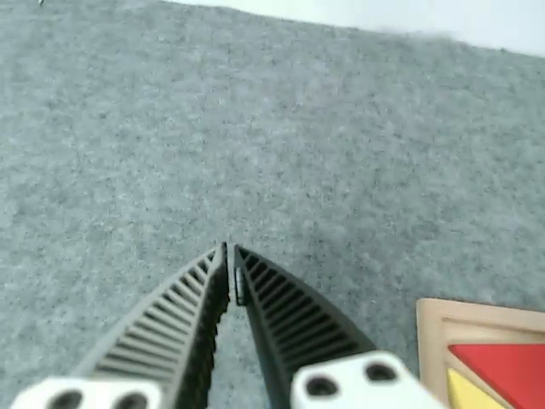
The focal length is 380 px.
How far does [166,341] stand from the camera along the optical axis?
0.283ft

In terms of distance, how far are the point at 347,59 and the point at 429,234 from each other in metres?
0.142

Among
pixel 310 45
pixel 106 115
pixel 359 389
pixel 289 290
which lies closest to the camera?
pixel 359 389

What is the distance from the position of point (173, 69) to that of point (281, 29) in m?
0.088

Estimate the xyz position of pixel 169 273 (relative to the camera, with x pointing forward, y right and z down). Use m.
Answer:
(0.203, -0.054, 0.034)

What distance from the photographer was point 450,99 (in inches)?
10.55

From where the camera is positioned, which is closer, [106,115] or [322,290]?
[322,290]

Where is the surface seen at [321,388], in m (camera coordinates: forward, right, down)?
(0.074, 0.009, 0.034)

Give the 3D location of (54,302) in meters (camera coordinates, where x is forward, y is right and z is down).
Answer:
(0.194, -0.109, 0.047)

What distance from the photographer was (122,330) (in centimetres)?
8.9

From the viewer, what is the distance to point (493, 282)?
21.2cm

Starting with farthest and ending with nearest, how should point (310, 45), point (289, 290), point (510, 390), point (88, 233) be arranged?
point (310, 45), point (88, 233), point (510, 390), point (289, 290)

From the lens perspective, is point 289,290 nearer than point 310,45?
Yes

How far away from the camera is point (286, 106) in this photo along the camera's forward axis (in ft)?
0.852

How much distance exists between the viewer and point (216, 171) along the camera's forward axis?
0.233 meters

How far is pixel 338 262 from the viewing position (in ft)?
0.695

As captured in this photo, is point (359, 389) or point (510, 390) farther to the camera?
point (510, 390)

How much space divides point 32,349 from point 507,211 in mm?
267

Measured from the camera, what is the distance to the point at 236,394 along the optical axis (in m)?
0.180

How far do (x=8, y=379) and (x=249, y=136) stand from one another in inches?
7.06

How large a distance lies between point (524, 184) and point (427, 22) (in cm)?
14.4

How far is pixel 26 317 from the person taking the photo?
0.621ft

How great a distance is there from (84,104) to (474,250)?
0.257 metres
